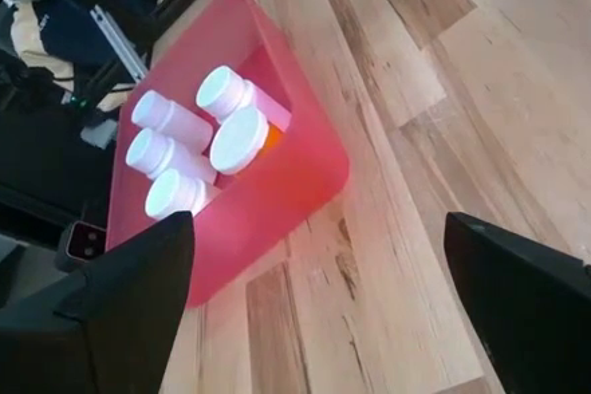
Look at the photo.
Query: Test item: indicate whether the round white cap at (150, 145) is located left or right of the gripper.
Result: left
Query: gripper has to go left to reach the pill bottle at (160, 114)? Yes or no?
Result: yes
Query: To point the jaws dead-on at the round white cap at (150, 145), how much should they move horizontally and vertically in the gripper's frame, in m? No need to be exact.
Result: left 0.12 metres; down 0.06 metres
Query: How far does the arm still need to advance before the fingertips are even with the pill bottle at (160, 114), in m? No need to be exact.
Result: approx. 0.29 metres
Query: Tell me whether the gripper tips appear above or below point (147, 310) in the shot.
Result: above
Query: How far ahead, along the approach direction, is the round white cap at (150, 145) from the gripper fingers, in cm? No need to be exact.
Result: approx. 24 centimetres
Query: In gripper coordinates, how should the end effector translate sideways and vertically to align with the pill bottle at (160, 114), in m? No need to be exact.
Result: left 0.13 metres; down 0.05 metres
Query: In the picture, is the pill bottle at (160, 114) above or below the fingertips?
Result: above
